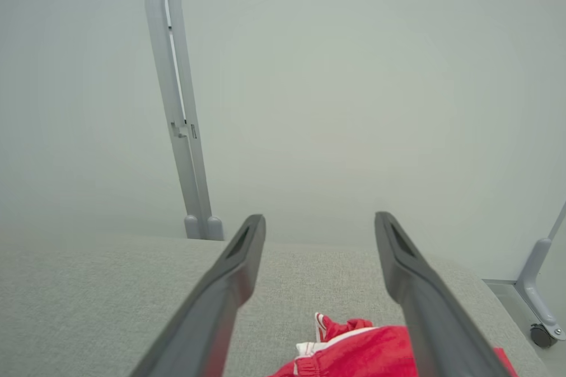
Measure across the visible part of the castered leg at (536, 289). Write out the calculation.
Actual span ~ 24.6 cm
Edges: (531, 252), (546, 346)
Apparent span = sqrt((546 - 531)**2 + (346 - 252)**2) = 95 px
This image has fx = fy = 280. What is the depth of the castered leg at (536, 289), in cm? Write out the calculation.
Depth = focal length * actual span / apparent span = 280 * 24.6 / 95 = 72.5 cm
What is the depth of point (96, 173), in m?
0.762
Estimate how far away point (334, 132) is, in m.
0.664
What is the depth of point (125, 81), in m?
0.648
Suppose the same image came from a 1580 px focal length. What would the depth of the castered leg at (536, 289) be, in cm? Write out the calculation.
Depth = focal length * actual span / apparent span = 1580 * 24.6 / 95 = 409.1 cm
